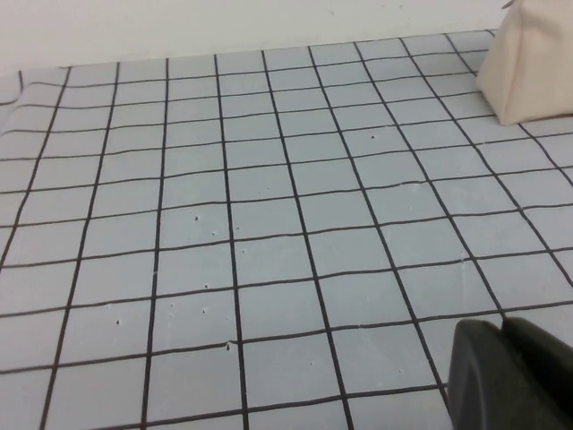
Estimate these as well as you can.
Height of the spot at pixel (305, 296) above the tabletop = 0 centimetres
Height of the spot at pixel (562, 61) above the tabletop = 4 centimetres
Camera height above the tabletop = 23 centimetres
